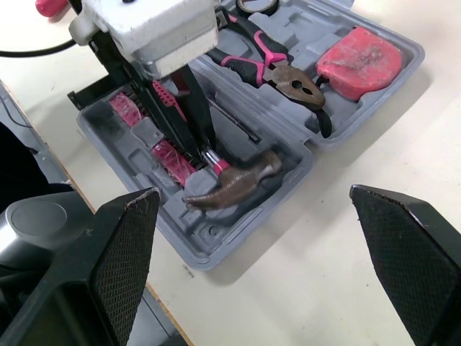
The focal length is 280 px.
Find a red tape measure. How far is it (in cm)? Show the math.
Location: (359, 60)
Opposite edges: (334, 90), (384, 40)
Apparent span = sqrt((384 - 334)**2 + (90 - 40)**2) = 71 px
Actual span ~ 5.8 cm
Distance = focal length * actual span / apparent span = 280 * 5.8 / 71 = 22.9 cm
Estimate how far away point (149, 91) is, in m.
0.18
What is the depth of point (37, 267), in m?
0.32
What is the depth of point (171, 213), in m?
0.22
